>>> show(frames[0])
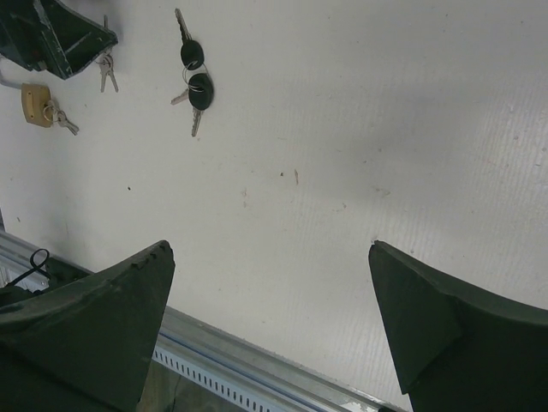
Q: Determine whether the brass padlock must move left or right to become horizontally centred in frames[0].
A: right
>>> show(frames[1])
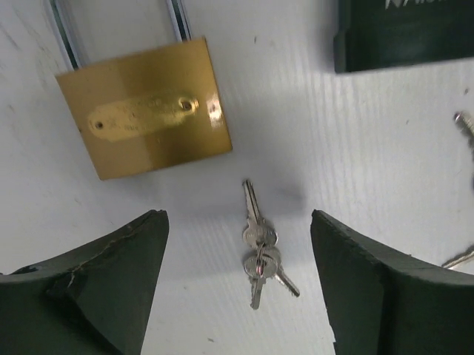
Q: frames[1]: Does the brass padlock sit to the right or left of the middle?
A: left
